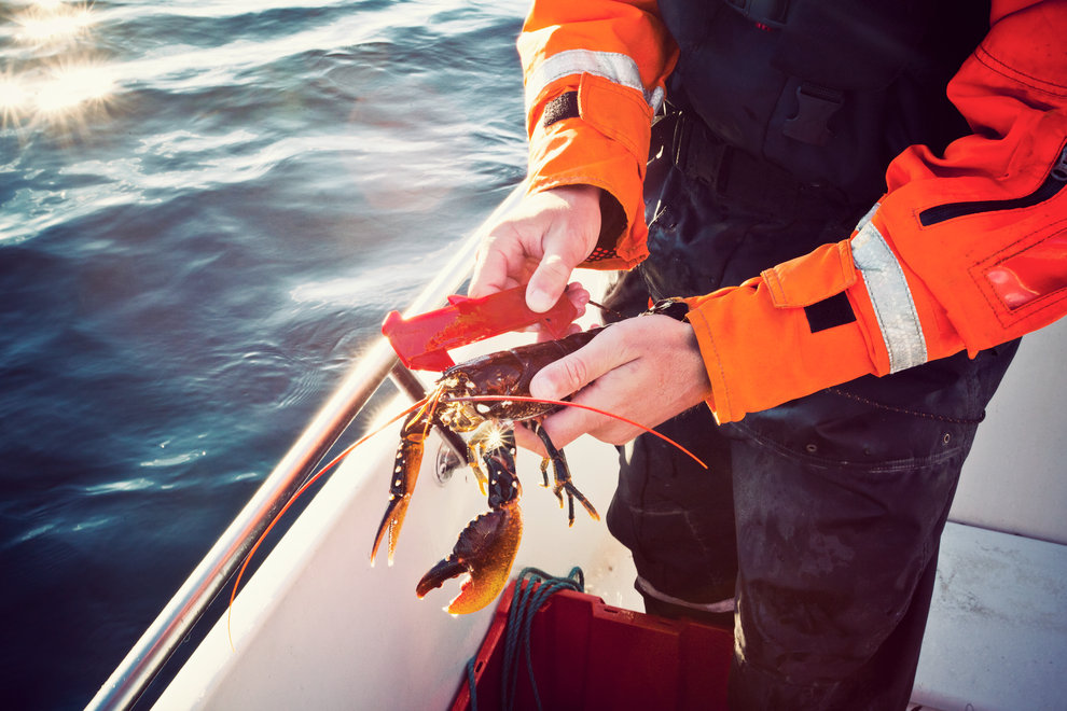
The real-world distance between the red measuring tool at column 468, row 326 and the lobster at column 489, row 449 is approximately 4 inches.
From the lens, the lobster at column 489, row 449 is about 23 inches away.
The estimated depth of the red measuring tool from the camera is 23 inches.
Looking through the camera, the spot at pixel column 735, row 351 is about 21 inches away.
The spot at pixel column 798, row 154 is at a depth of 24 inches.
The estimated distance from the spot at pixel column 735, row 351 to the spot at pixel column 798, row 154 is 7 inches.
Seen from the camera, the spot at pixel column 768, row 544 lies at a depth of 25 inches.
